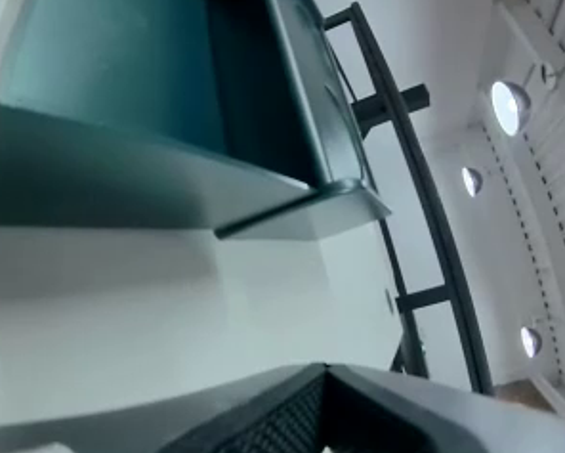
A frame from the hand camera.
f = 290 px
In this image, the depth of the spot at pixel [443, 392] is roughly 7 centimetres.
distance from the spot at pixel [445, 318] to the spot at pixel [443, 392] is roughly 370 centimetres
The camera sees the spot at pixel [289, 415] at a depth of 8 centimetres.
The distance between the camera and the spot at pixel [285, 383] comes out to 9 centimetres.
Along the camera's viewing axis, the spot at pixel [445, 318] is 305 centimetres out.
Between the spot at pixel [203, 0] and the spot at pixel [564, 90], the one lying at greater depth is the spot at pixel [564, 90].
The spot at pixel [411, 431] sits 6 centimetres from the camera.
